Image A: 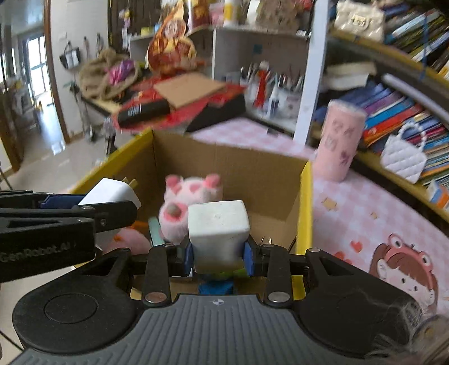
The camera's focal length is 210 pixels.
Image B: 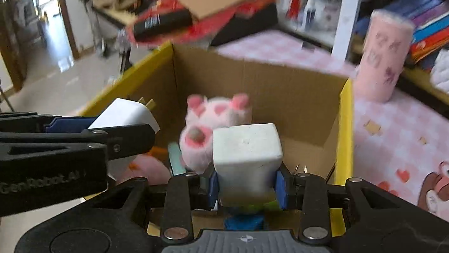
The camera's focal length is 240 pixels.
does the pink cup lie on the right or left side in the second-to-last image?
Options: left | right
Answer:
right
